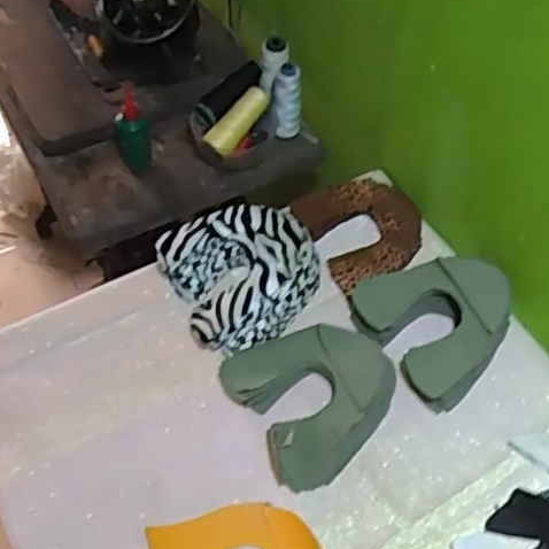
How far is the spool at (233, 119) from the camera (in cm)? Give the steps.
Edges: (267, 93), (213, 149)
Actual size ≈ 11.2 cm
Size in the image = sqrt((267 - 213)^2 + (149 - 93)^2) = 78 px
Focal length ≈ 650 px
Depth = focal length * actual size / size in the image = 650 * 11.2 / 78 = 93.3 cm
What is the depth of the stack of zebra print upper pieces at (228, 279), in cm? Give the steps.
Edges: (178, 296), (309, 232)
Actual size ≈ 17.7 cm
Size in the image = sqrt((309 - 178)^2 + (296 - 232)^2) = 146 px
Depth = focal length * actual size / size in the image = 650 * 17.7 / 146 = 78.8 cm
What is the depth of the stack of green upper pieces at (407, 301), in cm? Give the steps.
Edges: (360, 282), (463, 398)
Actual size ≈ 18.7 cm
Size in the image = sqrt((463 - 360)^2 + (398 - 282)^2) = 155 px
Depth = focal length * actual size / size in the image = 650 * 18.7 / 155 = 78.4 cm
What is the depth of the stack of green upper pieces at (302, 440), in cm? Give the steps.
Edges: (250, 349), (329, 483)
Actual size ≈ 17.3 cm
Size in the image = sqrt((329 - 250)^2 + (483 - 349)^2) = 156 px
Depth = focal length * actual size / size in the image = 650 * 17.3 / 156 = 72.1 cm
